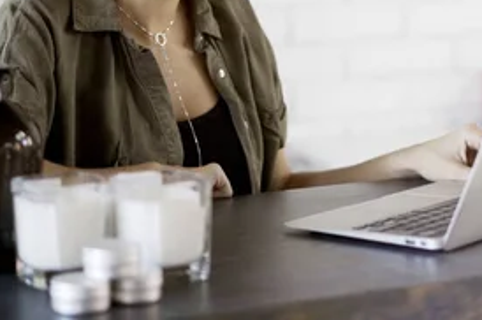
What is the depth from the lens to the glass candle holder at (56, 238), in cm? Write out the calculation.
Edges: (44, 177), (44, 290)
Real size parallel to the image plane ≈ 11.6 cm
Size in the image = 290 − 177 = 113 px
Focal length ≈ 1500 px
Distance from the camera = focal length × real size / size in the image = 1500 × 11.6 / 113 = 154.0 cm
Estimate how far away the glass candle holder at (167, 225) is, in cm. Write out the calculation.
Edges: (191, 171), (192, 280)
Real size parallel to the image plane ≈ 11.4 cm
Size in the image = √((192 − 191)² + (280 − 171)²) = 109 px
Distance from the camera = focal length × real size / size in the image = 1500 × 11.4 / 109 = 156.9 cm
